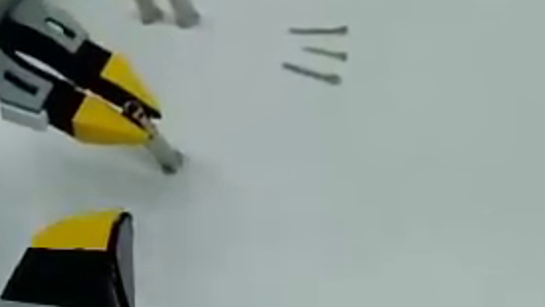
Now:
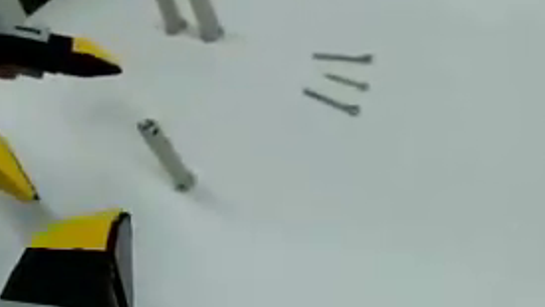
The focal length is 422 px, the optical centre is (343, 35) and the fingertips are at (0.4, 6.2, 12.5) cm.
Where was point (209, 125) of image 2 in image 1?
[192, 107]
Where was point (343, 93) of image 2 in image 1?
[321, 63]
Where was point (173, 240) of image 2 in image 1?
[166, 224]
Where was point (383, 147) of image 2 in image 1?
[365, 115]
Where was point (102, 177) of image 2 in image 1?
[90, 167]
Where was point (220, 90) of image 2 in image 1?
[201, 72]
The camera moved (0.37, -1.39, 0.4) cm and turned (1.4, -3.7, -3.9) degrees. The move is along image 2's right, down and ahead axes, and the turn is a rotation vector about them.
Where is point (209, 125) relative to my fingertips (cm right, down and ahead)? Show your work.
Same point in image 1: (192, 107)
Lens distortion: too large to triangulate
Depth by eye ≈ 31.5 cm
Right of the camera ≈ -10.6 cm
Down from the camera ≈ 7.1 cm
From the fingertips = (right, down, depth) - fingertips = (-10.6, 7.1, 31.5) - (0.4, 6.2, 12.5) = (-11.0, 0.9, 19.0) cm
Between the fingers? no
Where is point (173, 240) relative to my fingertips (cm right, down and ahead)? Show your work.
Same point in image 1: (166, 224)
Lens distortion: too large to triangulate
Depth by eye ≈ 23.4 cm
Right of the camera ≈ -11.0 cm
Down from the camera ≈ 13.3 cm
From the fingertips = (right, down, depth) - fingertips = (-11.0, 13.3, 23.4) - (0.4, 6.2, 12.5) = (-11.4, 7.1, 10.9) cm
Between the fingers? no
